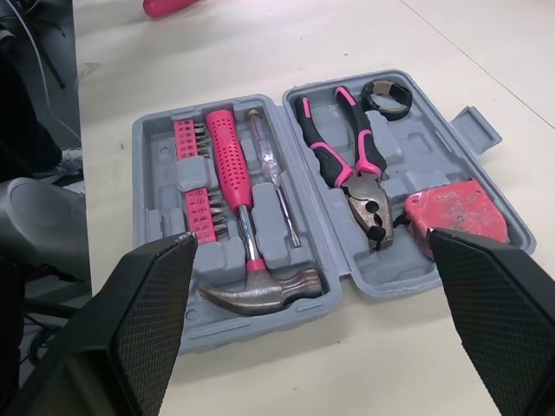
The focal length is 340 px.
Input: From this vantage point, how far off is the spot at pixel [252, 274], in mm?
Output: 212 mm.
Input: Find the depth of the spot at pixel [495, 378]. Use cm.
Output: 7.2 cm.
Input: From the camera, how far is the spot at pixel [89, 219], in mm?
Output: 259 mm.
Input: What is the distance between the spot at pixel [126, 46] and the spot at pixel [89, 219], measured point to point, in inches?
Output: 9.8 in.
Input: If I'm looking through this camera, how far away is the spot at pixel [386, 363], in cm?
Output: 19.4 cm.
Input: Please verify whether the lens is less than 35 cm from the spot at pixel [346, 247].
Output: Yes.
